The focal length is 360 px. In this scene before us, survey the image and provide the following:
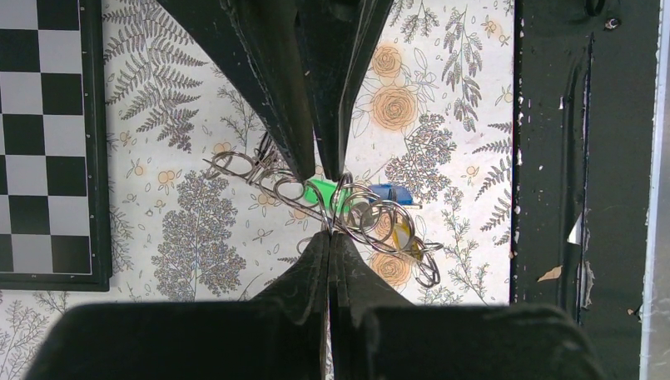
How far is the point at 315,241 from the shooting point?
0.13 m

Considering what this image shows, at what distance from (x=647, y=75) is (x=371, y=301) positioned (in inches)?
14.91

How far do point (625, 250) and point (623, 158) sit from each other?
85 millimetres

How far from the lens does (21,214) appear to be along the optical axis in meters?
0.32

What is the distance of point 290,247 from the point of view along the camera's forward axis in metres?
0.34

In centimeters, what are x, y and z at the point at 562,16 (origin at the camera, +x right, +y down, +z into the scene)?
(20.0, -15.3, 31.2)

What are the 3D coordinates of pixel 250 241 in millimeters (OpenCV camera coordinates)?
(-80, 49, 338)

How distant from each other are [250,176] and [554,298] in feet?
1.02

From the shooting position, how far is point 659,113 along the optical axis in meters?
0.32

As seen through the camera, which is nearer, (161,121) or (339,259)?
(339,259)

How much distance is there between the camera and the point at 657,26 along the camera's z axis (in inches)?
12.16

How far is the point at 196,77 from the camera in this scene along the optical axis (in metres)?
0.33

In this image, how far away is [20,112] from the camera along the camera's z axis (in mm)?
314

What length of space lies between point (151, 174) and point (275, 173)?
4.64 inches

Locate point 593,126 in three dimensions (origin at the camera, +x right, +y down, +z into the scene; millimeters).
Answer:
(233, -57, 318)

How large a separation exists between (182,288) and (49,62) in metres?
0.23

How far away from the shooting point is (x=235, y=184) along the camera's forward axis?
1.097ft

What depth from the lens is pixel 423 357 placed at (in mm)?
30

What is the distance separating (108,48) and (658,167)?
513 mm

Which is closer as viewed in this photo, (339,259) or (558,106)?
(339,259)
